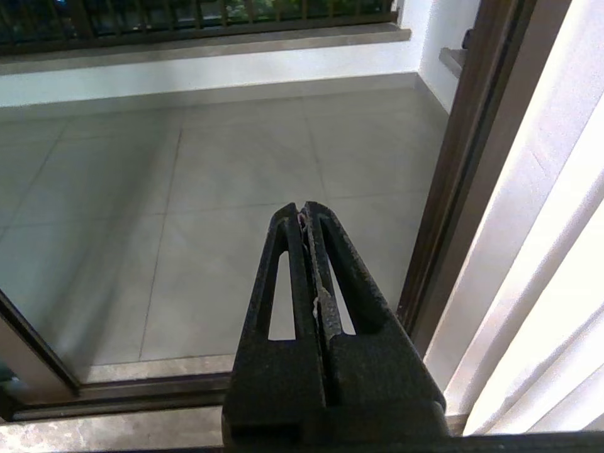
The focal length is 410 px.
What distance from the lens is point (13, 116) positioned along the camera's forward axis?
1991 millimetres

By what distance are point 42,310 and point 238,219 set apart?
0.718m

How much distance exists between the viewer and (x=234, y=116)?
2008 mm

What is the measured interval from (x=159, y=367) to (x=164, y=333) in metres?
0.108

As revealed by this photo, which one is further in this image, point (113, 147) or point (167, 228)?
point (113, 147)

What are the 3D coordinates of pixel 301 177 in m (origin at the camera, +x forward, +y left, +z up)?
(1.685, 0.009, 0.202)

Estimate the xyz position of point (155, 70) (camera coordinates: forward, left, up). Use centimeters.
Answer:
(202.8, 76.0, 80.9)

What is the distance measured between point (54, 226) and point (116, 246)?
0.960 feet

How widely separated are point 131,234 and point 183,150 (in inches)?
20.73

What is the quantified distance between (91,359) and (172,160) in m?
0.940

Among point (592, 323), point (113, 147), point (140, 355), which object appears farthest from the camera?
point (113, 147)

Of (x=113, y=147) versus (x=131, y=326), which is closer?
(x=131, y=326)

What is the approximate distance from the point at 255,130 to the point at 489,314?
59.68 inches

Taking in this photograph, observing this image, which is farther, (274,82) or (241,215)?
(274,82)

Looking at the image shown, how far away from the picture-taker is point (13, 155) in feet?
5.847

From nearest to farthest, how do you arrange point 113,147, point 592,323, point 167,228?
1. point 592,323
2. point 167,228
3. point 113,147

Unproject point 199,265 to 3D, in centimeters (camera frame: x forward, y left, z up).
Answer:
(135.2, 35.4, -13.2)

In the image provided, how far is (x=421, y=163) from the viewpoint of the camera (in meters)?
1.743

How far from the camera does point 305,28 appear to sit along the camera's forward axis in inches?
82.93

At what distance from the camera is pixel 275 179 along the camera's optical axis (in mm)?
1672

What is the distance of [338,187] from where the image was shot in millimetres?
1637

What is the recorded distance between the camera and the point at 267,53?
2.072m

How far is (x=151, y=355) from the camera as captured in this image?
3.649 feet
